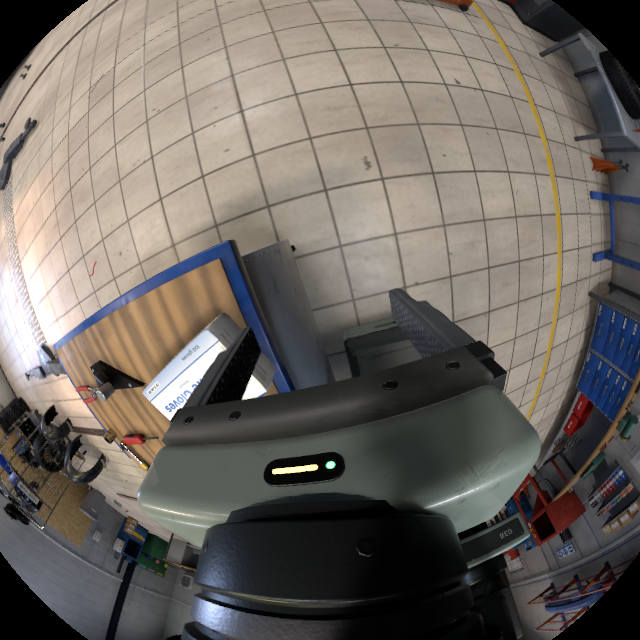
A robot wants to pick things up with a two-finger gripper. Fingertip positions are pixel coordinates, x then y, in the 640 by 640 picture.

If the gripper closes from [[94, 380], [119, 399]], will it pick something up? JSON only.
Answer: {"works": true}

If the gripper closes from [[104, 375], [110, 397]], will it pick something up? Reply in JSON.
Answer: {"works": true}

